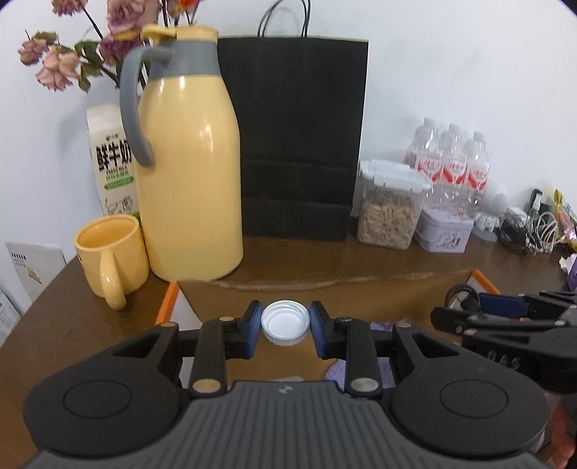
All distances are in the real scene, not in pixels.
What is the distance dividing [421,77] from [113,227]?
59.0 centimetres

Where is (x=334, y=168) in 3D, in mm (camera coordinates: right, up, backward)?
(72, 111, -394)

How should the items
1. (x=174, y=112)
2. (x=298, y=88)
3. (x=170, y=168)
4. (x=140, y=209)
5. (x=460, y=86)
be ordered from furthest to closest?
(x=460, y=86), (x=298, y=88), (x=140, y=209), (x=170, y=168), (x=174, y=112)

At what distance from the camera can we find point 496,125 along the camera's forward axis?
42.7 centimetres

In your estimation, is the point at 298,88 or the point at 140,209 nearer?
the point at 140,209

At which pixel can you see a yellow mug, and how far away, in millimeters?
(112,256), 254 millimeters

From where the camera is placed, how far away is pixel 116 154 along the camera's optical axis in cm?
33.4

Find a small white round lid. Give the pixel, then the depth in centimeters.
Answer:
[286, 323], 13.0 centimeters

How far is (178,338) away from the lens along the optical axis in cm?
9.1

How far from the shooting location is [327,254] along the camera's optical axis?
415 mm

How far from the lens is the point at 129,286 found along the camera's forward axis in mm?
296

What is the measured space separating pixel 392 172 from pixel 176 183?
31.8 cm

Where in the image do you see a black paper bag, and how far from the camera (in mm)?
(296, 144), 385 mm

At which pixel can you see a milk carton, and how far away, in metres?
(112,159), 0.332 metres

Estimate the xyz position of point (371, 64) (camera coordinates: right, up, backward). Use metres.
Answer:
(0.158, 0.328, -0.404)

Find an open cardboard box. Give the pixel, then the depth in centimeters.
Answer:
(325, 289), 24.5 centimeters

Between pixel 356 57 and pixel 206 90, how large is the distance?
0.707 feet

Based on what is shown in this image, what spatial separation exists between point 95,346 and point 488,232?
0.751 m

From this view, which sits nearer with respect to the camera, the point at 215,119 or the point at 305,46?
the point at 215,119

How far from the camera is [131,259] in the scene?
11.38 inches

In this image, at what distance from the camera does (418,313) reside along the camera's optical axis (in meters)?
0.281

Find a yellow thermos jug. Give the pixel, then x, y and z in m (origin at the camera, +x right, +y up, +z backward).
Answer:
(188, 173), at (-0.105, 0.071, -0.266)

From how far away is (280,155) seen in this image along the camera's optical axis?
395 mm
